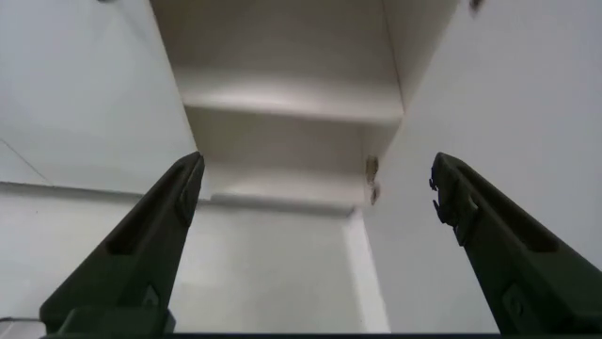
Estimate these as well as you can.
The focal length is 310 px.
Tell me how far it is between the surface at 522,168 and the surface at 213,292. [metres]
0.644 m.
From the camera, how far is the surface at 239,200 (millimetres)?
823 mm.
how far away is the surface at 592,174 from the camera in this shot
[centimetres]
20.4 cm.
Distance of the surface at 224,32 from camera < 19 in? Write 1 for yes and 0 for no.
0
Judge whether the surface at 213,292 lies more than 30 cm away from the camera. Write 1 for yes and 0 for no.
1
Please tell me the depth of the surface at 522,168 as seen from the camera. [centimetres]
26.0 cm.
